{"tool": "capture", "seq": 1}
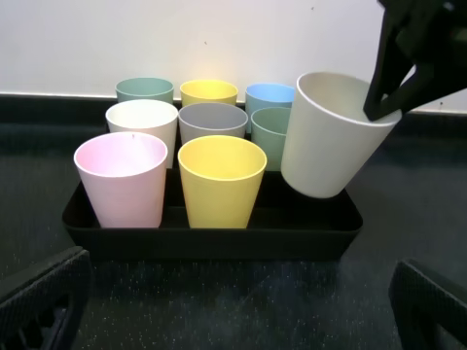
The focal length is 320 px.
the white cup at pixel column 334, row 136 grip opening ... 3 inches.
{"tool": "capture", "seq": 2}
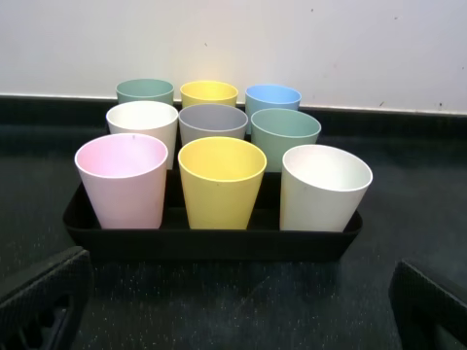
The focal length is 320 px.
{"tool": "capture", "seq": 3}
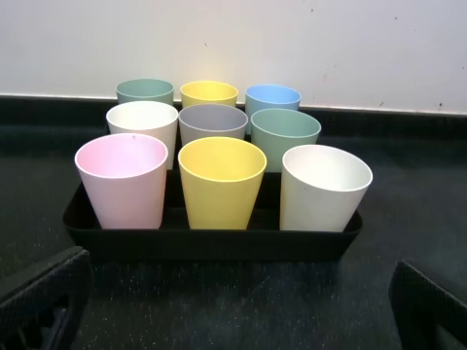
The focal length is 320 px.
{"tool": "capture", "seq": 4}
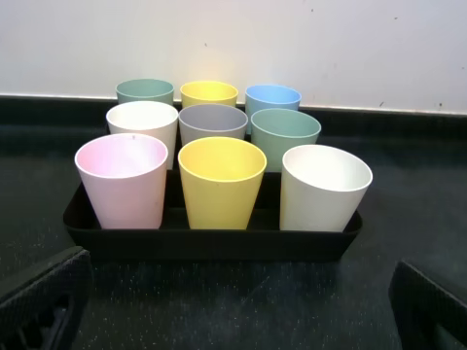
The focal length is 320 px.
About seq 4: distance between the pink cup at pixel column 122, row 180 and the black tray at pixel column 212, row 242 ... 4 inches.
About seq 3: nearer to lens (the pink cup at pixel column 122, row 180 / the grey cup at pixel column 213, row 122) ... The pink cup.
